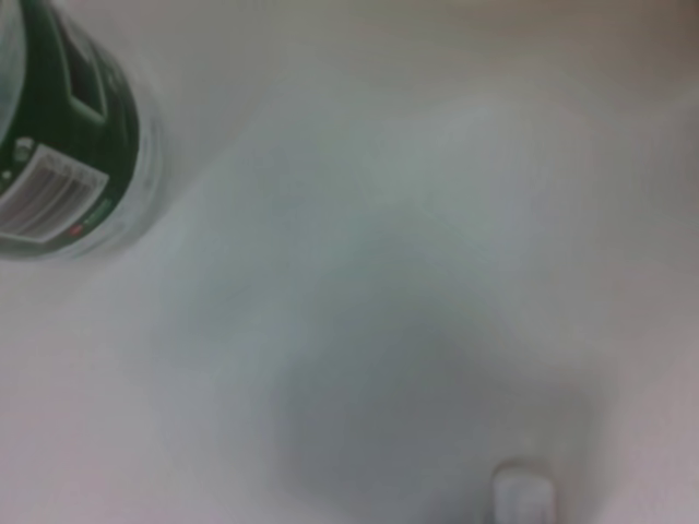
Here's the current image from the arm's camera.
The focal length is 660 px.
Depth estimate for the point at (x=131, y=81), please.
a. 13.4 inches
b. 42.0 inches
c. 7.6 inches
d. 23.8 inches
c.
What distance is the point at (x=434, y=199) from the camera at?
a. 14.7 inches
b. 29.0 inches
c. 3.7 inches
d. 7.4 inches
d.
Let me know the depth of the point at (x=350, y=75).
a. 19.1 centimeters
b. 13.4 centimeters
a.
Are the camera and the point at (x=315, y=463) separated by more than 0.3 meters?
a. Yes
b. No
b.
